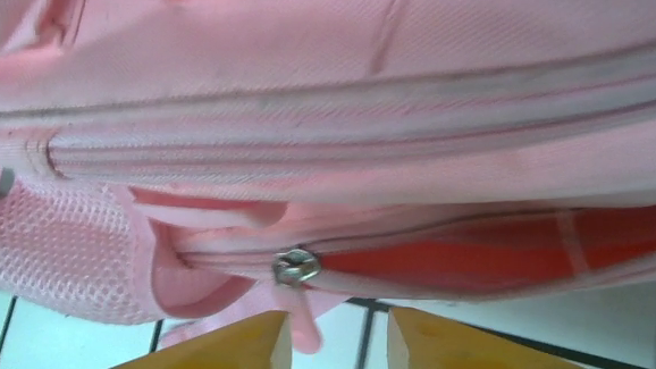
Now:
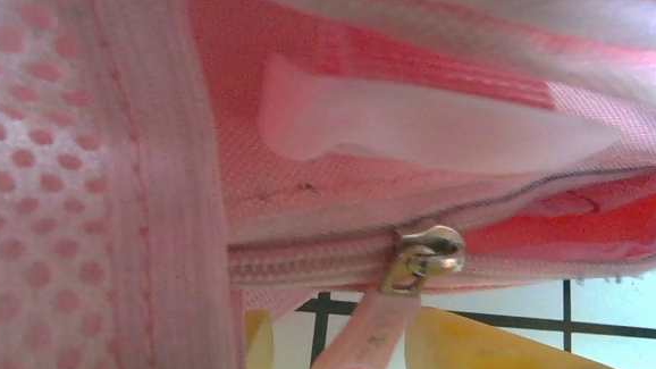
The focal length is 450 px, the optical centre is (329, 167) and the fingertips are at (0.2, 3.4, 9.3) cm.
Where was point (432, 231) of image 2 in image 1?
[292, 252]
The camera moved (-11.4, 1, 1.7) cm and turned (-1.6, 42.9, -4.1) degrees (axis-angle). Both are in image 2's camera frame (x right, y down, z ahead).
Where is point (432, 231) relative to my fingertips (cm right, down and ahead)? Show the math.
Match in image 1: (292, 252)
Lens distortion: small
Without the rotation = (292, 252) rotated by (1.6, -42.9, 4.1) degrees = (-172, 255)
Disparity in x = -172 - 432 = -604 px
Pixels from centre = -172 - 329 = -501 px
Depth = (focal length * move right - pixels from centre * move ahead) / disparity = (450 * (-11.4) - (-501) * 1.7) / (-604) = (-5130 - (-851.7)) / (-604) = -4278.3 / (-604) = 7.1 cm
Right of the camera = (x - centre x) * depth / focal length = (432 - 329) * 7.1 / 450 = 1.6 cm
Down from the camera = (y - centre y) * depth / focal length = (231 - 167) * 7.1 / 450 = 1.0 cm
Offset = (right, down, depth) - fingertips = (1.6, 1.0, 7.1) - (0.2, 3.4, 9.3) = (1.4, -2.4, -2.2) cm
Is that point where the fingertips would close? no
